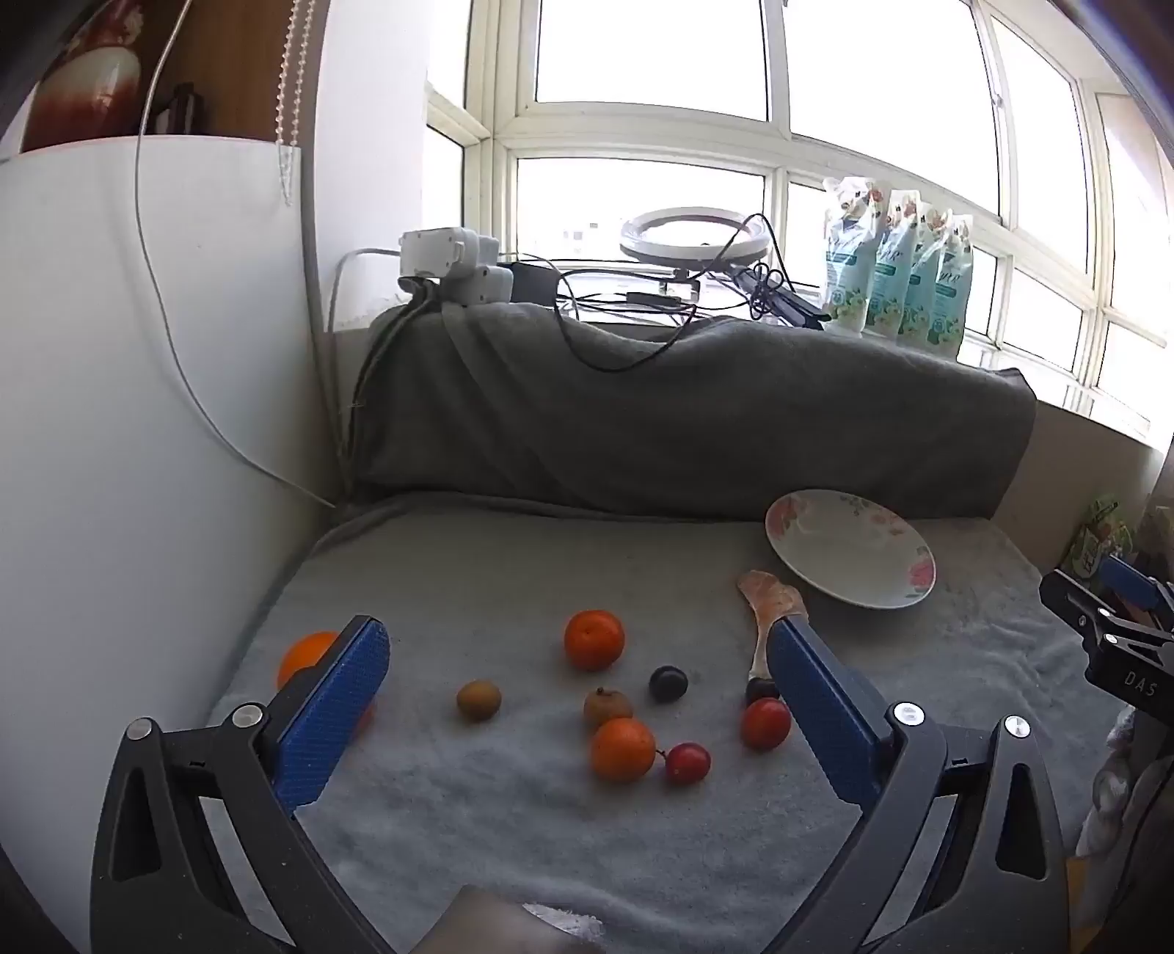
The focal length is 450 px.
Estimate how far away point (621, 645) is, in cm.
28.3
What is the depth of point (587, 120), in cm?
80.5
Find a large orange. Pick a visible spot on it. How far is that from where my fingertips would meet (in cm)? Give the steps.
Where the fingertips would meet: at (577, 605), depth: about 13.1 cm
Large orange: at (593, 641), depth: about 27.7 cm
Forward = object depth - fingertip depth = 27.7 - 13.1 = 14.6 cm
Right of the fingertips: about 0.9 cm
Down from the fingertips: about 6.3 cm
Distance = sqrt(forward^2 + right^2 + down^2) = sqrt(14.6^2 + 0.9^2 + 6.3^2) = 15.9 cm
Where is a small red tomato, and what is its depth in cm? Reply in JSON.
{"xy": [764, 720], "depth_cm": 22.2}
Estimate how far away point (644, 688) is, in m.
0.273
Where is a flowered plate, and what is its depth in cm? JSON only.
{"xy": [845, 544], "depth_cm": 38.9}
